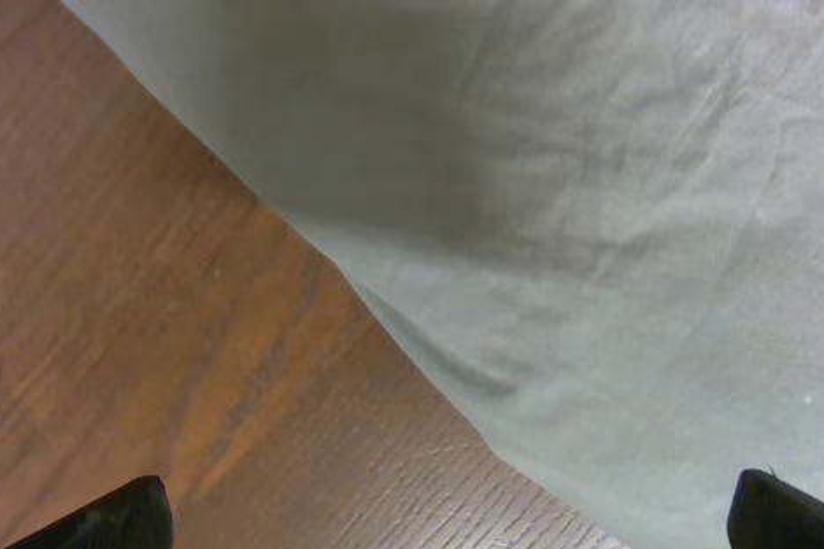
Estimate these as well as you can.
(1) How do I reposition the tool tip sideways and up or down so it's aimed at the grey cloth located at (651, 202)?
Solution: right 0.066 metres and up 0.027 metres
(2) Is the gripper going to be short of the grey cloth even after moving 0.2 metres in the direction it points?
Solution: no
